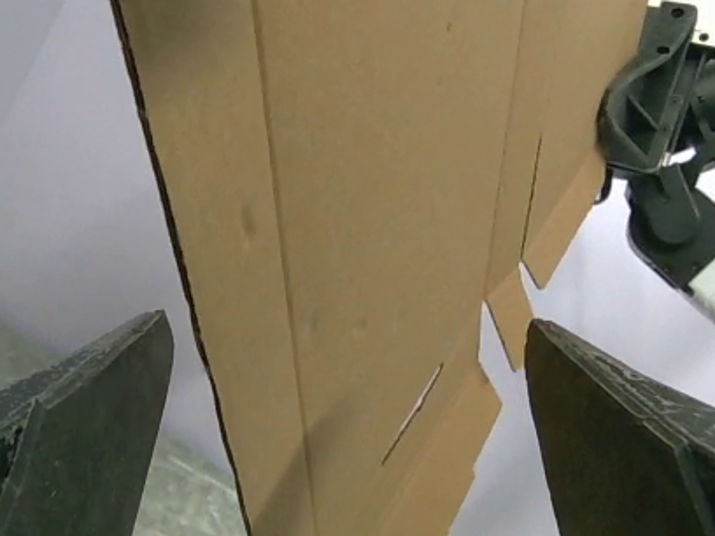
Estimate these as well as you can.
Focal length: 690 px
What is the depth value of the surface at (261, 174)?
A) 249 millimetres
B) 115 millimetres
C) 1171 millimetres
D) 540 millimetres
B
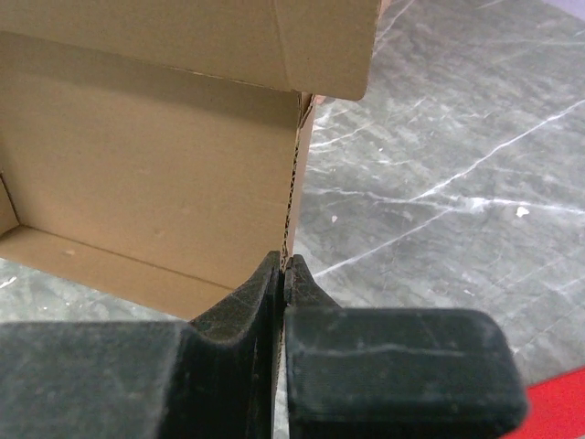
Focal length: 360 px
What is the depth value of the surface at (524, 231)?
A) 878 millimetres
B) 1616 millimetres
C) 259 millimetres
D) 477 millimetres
C
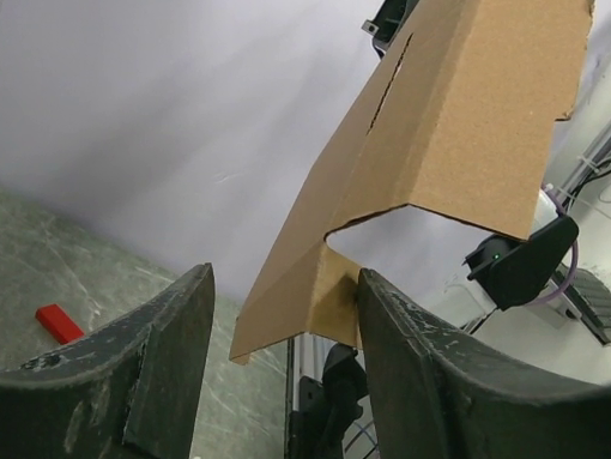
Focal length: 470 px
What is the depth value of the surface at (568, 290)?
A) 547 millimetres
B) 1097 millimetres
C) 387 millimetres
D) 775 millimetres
D
